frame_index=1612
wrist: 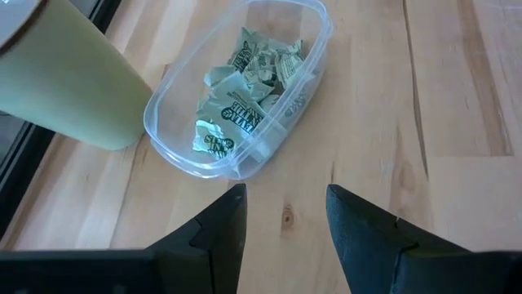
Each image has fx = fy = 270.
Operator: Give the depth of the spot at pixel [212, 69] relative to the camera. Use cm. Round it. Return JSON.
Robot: {"value_cm": 21}
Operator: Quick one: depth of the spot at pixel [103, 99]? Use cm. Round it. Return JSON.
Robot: {"value_cm": 20}
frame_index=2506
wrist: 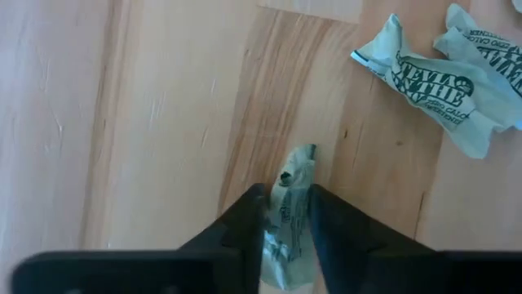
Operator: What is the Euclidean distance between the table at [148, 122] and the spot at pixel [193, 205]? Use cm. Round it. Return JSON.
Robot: {"value_cm": 4}
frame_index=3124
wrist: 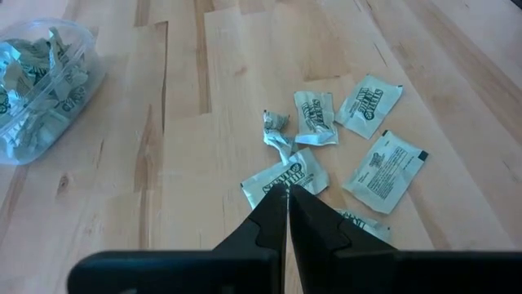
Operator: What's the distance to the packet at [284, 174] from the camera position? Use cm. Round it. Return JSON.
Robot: {"value_cm": 19}
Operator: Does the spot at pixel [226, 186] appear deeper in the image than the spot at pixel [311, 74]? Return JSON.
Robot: {"value": false}
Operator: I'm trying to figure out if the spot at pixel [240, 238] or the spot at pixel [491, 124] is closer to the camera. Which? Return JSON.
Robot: {"value": "spot at pixel [240, 238]"}
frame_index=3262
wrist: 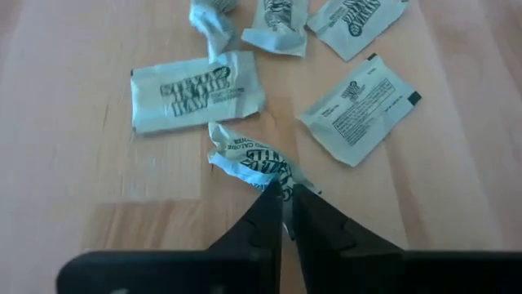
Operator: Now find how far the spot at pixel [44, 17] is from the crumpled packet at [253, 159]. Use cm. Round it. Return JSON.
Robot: {"value_cm": 13}
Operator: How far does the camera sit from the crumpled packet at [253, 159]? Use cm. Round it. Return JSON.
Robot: {"value_cm": 11}
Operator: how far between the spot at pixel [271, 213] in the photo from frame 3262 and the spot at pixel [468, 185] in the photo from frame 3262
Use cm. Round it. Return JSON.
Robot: {"value_cm": 11}
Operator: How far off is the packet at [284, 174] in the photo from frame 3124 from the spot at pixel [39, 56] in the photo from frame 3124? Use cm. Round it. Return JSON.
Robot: {"value_cm": 23}
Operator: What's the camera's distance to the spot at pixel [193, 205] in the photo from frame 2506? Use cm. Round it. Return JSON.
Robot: {"value_cm": 11}
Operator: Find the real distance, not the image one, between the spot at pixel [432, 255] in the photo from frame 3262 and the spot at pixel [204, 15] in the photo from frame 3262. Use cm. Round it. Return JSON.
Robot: {"value_cm": 12}
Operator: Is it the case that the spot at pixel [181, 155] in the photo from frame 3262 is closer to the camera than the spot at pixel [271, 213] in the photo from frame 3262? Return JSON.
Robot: {"value": false}
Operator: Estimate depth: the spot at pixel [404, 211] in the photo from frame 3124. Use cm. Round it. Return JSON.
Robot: {"value_cm": 17}
